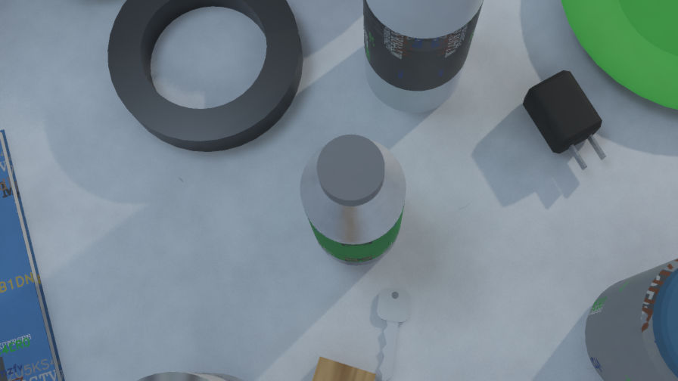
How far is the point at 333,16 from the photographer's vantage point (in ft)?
1.74

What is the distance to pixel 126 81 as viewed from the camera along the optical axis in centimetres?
50.0

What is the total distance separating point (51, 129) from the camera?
0.52m

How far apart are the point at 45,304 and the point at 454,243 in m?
0.24

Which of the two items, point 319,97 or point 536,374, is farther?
point 319,97

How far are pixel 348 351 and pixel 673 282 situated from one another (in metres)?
0.19

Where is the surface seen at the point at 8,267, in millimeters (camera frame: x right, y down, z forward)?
(-192, 45, 491)

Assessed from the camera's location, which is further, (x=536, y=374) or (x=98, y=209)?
(x=98, y=209)

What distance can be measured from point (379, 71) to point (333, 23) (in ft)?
0.25

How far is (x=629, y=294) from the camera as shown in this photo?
1.336ft

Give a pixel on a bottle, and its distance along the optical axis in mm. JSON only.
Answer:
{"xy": [354, 199], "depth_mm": 367}

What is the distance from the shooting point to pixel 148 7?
1.674ft

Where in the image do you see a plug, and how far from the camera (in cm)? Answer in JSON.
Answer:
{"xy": [564, 114], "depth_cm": 48.4}

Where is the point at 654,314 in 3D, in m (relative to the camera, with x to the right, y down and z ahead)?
(0.137, 0.054, 0.367)

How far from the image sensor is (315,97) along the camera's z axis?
51.9cm

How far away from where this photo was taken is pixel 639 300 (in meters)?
0.39

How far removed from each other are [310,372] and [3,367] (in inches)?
6.86

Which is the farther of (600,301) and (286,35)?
(286,35)

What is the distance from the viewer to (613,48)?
50.5 centimetres
